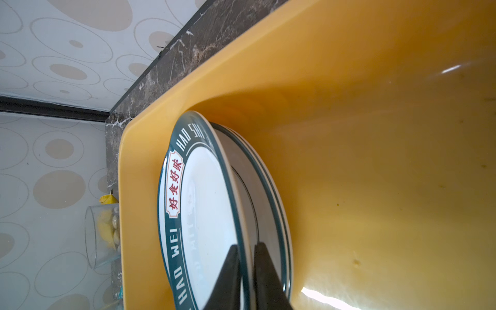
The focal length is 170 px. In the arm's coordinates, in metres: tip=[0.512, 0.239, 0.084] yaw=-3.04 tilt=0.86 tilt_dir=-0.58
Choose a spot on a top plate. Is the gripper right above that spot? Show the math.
Top plate: at (207, 214)
Where the gripper would land: (279, 232)
Offset right in the picture: about -0.086 m
Offset up in the picture: about -0.006 m (measured in the arm's xy plane; from this camera angle, the point appears above the landing spot)
Picture right, in the arm's axes = (cos(yaw), sin(yaw)) = (cos(-3.04), sin(-3.04)) = (-0.995, -0.101)
Picture up, in the arm's axes = (-sin(yaw), cos(yaw)) = (0.101, -0.995)
Move = offset right * picture right + offset up * picture up = -0.086 * (-0.995, -0.101) + (-0.006) * (0.101, -0.995) = (0.085, 0.015) m
New position = tip + move = (0.512, 0.239) + (0.085, 0.015) = (0.597, 0.254) m
Distance to move = sqrt(0.085^2 + 0.015^2) = 0.086 m
Lined up (within 0.02 m)? 0.086 >= 0.02, so no
